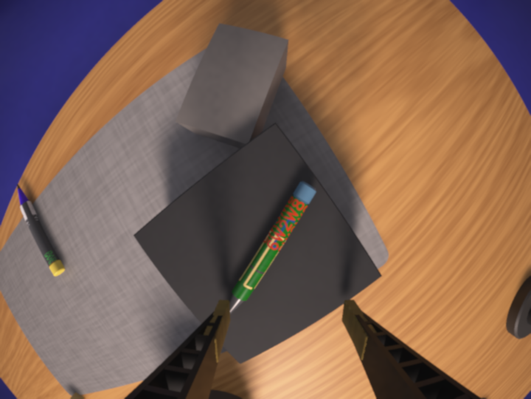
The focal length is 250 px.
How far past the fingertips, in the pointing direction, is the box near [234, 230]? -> 1.0 centimeters
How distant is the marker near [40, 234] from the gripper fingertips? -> 26.3 centimeters
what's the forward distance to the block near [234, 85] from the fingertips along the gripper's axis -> 2.3 centimeters
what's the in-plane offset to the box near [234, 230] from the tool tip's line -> left 2.9 centimeters, then up 4.5 centimeters
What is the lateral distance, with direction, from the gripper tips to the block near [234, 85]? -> left 3.2 centimeters
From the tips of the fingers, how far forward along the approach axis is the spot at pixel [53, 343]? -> 7.4 centimeters
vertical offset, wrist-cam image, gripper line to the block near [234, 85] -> up 13.2 centimeters
